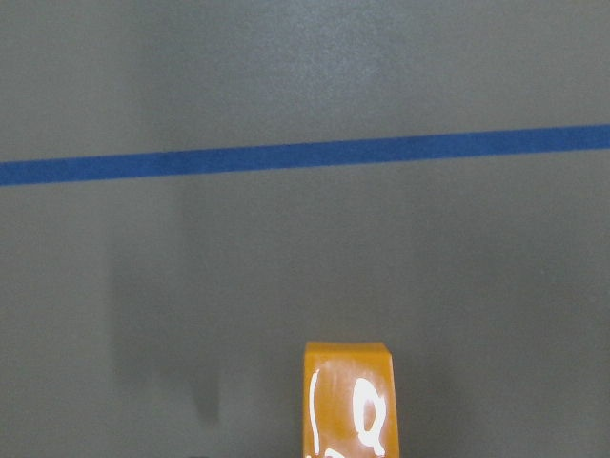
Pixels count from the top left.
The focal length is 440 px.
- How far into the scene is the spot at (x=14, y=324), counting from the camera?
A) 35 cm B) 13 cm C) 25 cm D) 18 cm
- D) 18 cm
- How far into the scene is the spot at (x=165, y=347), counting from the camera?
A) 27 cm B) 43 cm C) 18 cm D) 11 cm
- C) 18 cm
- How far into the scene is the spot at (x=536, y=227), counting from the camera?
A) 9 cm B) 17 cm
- B) 17 cm
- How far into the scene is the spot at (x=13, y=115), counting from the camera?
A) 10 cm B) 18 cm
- B) 18 cm
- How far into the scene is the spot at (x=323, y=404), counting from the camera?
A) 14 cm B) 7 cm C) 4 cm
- A) 14 cm
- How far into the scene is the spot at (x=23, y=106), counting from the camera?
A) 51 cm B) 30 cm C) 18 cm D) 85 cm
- C) 18 cm
